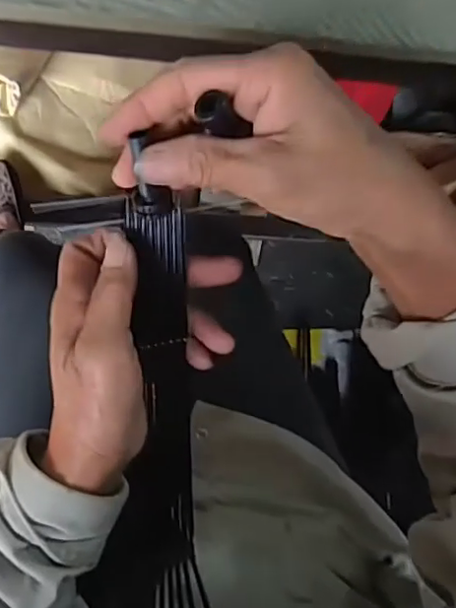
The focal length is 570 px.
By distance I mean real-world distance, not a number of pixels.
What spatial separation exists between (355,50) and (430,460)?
9.09 inches

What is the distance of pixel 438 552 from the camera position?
281 millimetres

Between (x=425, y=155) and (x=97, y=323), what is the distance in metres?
0.905

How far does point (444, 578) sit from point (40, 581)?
18.5 centimetres

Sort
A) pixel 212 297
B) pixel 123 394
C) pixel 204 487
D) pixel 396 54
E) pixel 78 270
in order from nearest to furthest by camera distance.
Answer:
pixel 123 394 < pixel 78 270 < pixel 396 54 < pixel 204 487 < pixel 212 297

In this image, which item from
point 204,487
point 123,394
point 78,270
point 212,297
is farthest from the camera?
point 212,297

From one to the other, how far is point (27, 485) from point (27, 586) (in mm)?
46

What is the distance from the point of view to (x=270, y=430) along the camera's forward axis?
459mm

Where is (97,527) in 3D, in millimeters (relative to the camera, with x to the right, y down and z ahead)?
(-64, 108, 273)

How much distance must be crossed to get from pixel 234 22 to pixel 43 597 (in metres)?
0.294

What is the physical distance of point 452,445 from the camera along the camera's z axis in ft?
1.048

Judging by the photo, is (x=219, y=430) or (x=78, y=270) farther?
(x=219, y=430)

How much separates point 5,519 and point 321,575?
0.238m

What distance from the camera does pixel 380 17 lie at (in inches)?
12.33

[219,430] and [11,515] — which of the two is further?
[219,430]

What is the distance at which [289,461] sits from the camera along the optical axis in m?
0.452

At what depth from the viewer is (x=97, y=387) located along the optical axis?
24.8 centimetres

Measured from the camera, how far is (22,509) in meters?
0.256

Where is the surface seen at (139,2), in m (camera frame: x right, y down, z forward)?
(-0.045, -0.152, 0.280)

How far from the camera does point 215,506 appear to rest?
452mm

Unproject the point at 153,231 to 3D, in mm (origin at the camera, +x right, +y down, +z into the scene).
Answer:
(-37, -36, 275)

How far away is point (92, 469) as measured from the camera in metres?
0.258
